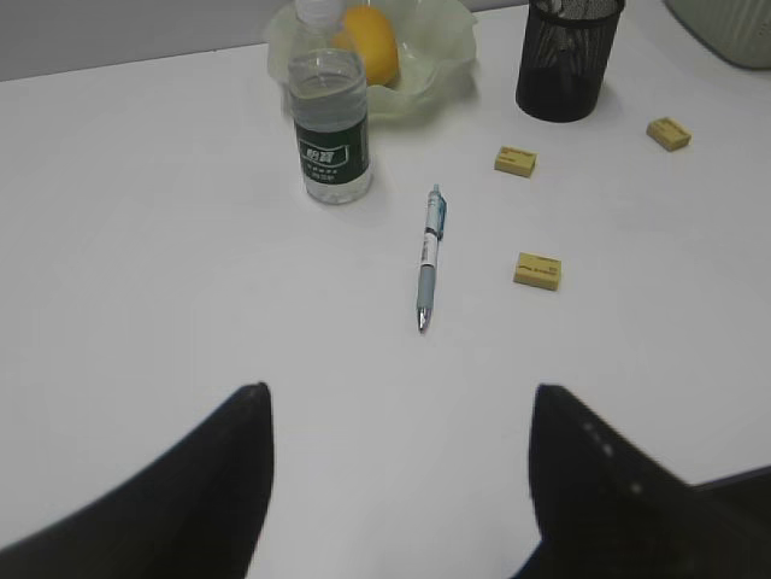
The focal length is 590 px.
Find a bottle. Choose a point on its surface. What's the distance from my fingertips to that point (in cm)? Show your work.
Where the fingertips would meet: pixel (399, 443), depth: about 12.0 cm
Bottle: pixel (328, 79), depth: about 41.7 cm
Forward = object depth - fingertip depth = 41.7 - 12.0 = 29.7 cm
Right of the fingertips: about -4.3 cm
Down from the fingertips: about -16.8 cm
Straight-line distance = sqrt(forward^2 + right^2 + down^2) = sqrt(29.7^2 + (-4.3)^2 + (-16.8)^2) = 34.4 cm
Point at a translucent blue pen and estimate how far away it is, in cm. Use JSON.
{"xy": [437, 205], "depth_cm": 48.9}
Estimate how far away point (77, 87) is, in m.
0.634
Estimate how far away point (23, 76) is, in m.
0.645
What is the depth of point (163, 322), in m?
0.433
